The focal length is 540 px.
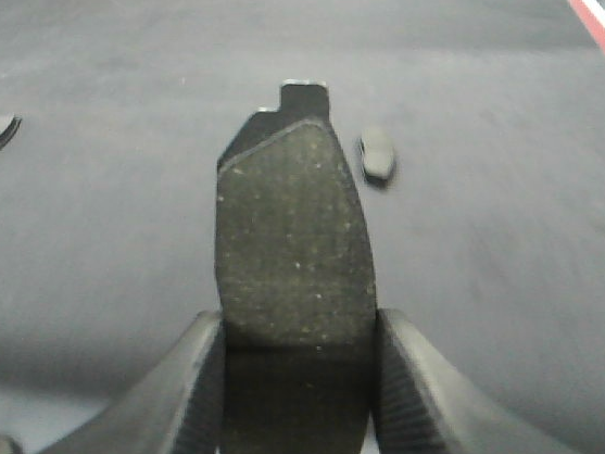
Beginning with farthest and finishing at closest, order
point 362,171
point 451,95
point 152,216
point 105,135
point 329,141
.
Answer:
point 451,95 → point 105,135 → point 362,171 → point 152,216 → point 329,141

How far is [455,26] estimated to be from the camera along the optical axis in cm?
90.2

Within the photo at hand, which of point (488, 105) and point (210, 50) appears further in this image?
point (210, 50)

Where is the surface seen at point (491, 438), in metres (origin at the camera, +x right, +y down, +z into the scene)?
(0.025, 0.029, 0.074)

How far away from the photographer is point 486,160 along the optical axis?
589mm

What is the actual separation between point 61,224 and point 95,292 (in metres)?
0.110

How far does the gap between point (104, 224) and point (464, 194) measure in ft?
1.183

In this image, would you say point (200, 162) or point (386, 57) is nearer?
point (200, 162)

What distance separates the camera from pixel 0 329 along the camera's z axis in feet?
1.475

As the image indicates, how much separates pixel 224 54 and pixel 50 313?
0.528 metres

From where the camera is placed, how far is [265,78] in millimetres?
773

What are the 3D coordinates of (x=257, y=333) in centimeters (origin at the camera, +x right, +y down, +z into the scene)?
(-1.0, 2.3, 11.7)

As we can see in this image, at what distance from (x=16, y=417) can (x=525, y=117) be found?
612mm

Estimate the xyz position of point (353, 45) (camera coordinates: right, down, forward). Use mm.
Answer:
(82, -293, 859)

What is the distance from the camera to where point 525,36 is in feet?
2.812

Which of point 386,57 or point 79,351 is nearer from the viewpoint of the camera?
point 79,351

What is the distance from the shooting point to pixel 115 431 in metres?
0.075

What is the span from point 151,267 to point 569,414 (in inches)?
13.75

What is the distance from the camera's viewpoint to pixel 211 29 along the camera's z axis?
3.043 feet

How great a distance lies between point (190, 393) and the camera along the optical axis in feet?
0.289

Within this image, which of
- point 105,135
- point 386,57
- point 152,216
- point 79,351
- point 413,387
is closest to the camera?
point 413,387

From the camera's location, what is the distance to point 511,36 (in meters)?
0.859

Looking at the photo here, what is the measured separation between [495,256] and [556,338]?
0.088 metres
